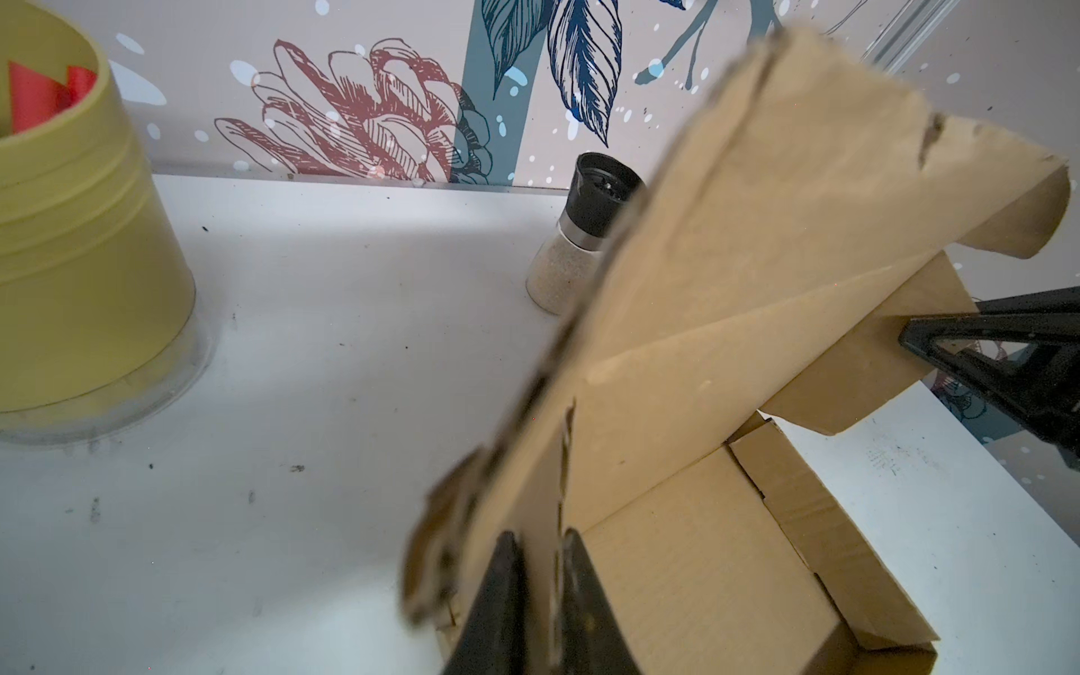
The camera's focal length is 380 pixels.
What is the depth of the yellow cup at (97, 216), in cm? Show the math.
True span ≈ 15.2 cm
Opposite edges: (97, 45), (97, 415)
Span in the image = 415 - 45 = 370 px
Distance = focal length × true span / span in the image = 380 × 15.2 / 370 = 15.6 cm
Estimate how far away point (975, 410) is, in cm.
57.2
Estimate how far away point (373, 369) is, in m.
0.276
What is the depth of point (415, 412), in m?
0.269
